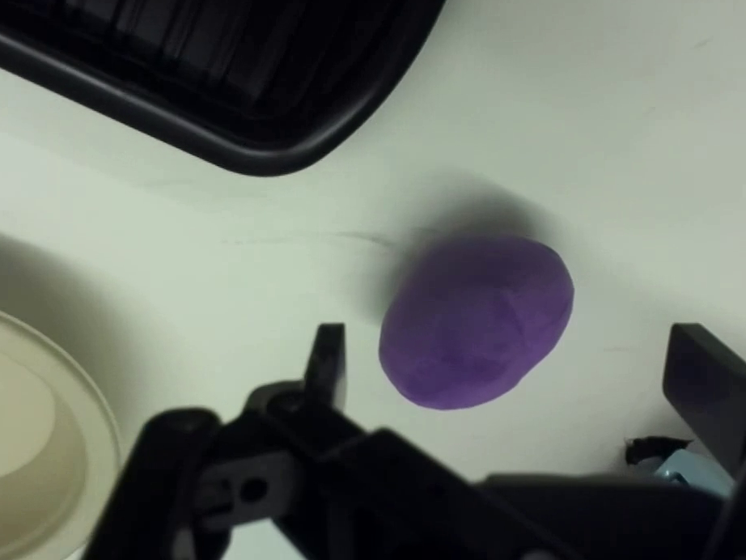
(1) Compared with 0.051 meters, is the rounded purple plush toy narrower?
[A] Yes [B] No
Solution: B
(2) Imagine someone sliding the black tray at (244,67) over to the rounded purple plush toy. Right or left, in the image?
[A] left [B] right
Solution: B
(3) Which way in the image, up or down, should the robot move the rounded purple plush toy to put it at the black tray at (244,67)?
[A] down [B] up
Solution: B
